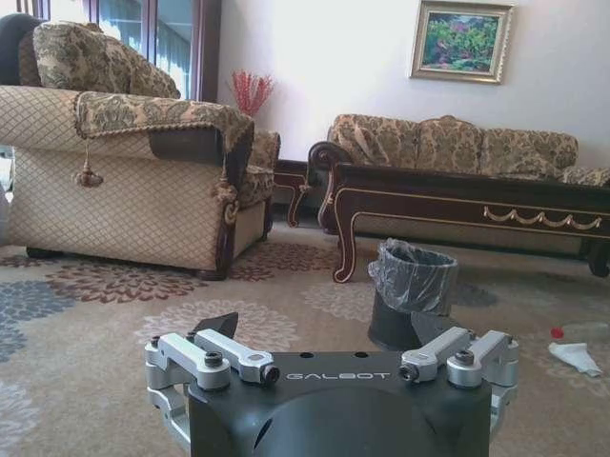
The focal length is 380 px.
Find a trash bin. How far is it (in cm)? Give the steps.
Position in the image: (414, 278)
Edge pixels: (375, 291), (450, 305)
Apparent size = sqrt((450 - 375)**2 + (305 - 291)**2) = 76 px
Physical size ~ 20.0 cm
Distance from the camera = focal length * physical size / apparent size = 380 * 20.0 / 76 = 100.0 cm
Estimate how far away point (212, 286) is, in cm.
145.7
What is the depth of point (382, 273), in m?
1.059
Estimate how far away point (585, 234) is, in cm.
150.7
